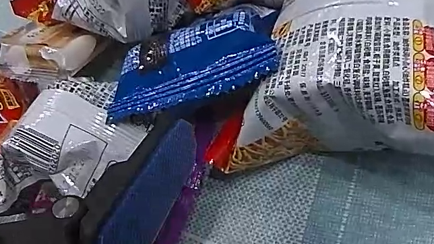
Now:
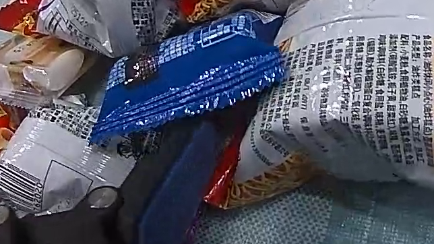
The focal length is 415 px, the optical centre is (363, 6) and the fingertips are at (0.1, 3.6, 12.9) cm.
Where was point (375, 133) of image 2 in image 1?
[362, 95]
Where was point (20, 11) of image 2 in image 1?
out of view
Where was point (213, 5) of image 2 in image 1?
out of view
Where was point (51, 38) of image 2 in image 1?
[65, 25]
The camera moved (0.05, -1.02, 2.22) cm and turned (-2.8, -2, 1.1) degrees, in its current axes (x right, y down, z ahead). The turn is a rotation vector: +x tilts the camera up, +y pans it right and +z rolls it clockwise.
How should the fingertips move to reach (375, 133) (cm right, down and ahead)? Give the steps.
In image 1: (362, 95)
Lens distortion: small
Corrected for the turn = (362, 95) rotated by (2.8, 2, -1.1) degrees = (378, 74)
Parallax in y = 74 − 133 = -59 px
Pixels from centre = 74 − 6 = 68 px
Depth = (focal length × move down − pixels from centre × move ahead) / parallax = (415 × (-1.02) − 68 × 2.22) / (-59) = (-423.3 − 150.96) / (-59) = -574.26 / (-59) = 9.7 cm
Right of the camera = (x − centre x) × depth / focal length = (375 − 363) × 9.7 / 415 = 0.3 cm
Down from the camera = (y − centre y) × depth / focal length = (133 − 6) × 9.7 / 415 = 3.0 cm
From the fingertips = (right, down, depth) − fingertips = (0.3, 3.0, 9.7) − (0.1, 3.6, 12.9) = (0.2, -0.6, -3.2) cm
Between the fingers? maybe
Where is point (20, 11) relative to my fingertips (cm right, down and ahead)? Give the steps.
In image 1: out of view, so can't triangulate
Depth ≈ 13.9 cm
Right of the camera ≈ -15.4 cm
Down from the camera ≈ 0.3 cm
From the fingertips = (right, down, depth) − fingertips = (-15.4, 0.3, 13.9) − (0.1, 3.6, 12.9) = (-15.5, -3.3, 1.0) cm
Between the fingers? no
